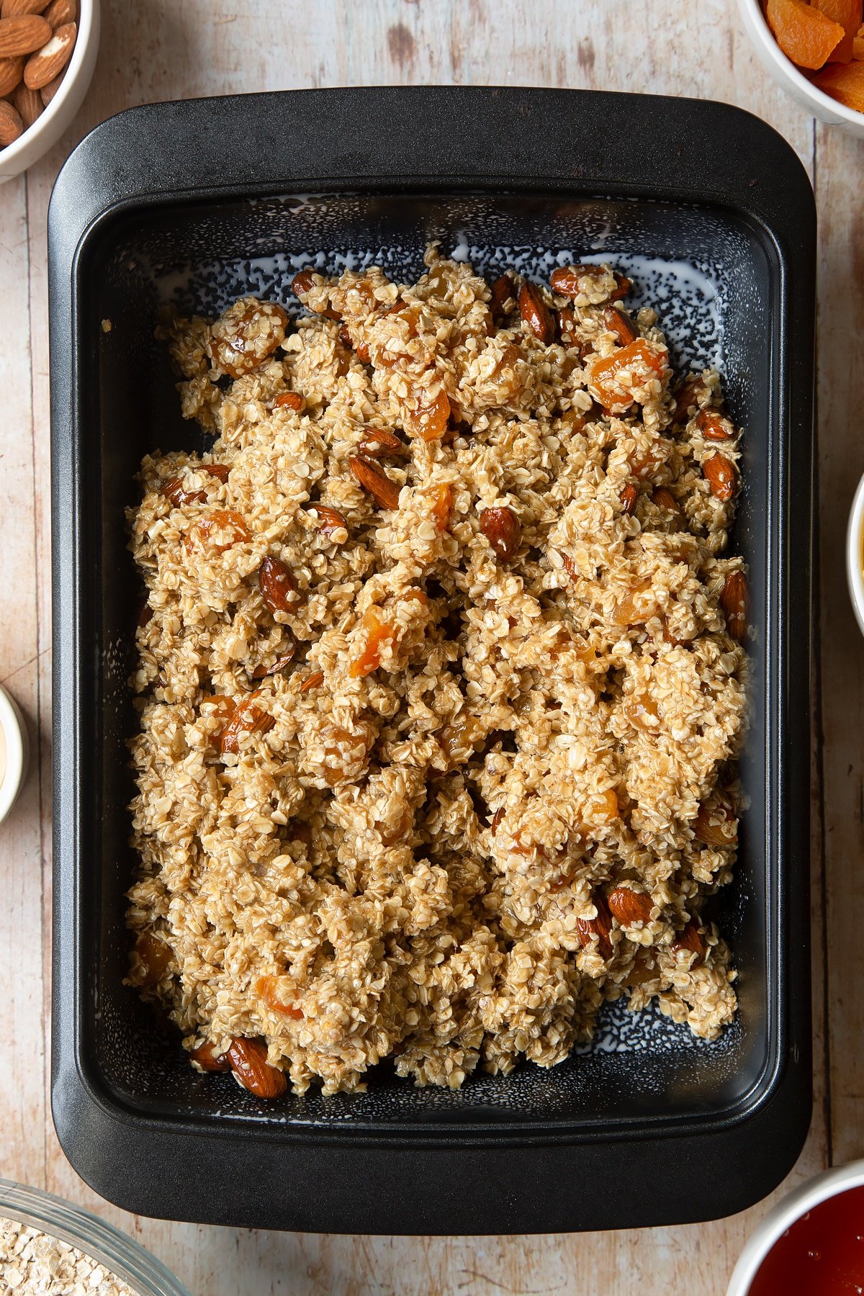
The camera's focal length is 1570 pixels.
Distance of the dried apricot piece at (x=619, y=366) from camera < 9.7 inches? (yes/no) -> no
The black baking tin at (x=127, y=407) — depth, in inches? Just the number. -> 21.1
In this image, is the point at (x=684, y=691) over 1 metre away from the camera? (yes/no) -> no
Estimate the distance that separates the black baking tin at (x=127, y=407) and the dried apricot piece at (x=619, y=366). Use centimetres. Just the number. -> 16.7
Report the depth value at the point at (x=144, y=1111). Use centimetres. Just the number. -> 50.2
